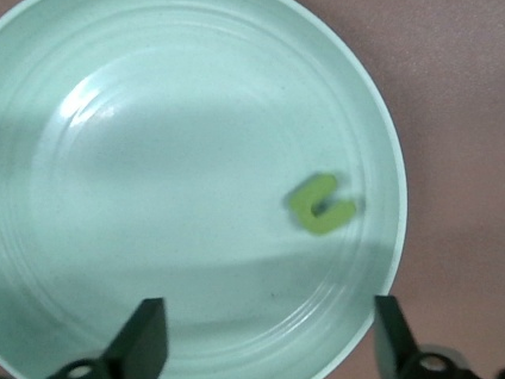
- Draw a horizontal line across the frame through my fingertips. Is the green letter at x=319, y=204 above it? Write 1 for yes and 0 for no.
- 1.
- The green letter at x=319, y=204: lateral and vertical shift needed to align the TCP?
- The offset is 2.0 cm right and 2.7 cm up.
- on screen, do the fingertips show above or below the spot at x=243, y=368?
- The fingertips appear above the spot at x=243, y=368 in the picture.
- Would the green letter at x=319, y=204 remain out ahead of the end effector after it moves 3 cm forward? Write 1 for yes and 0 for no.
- 1
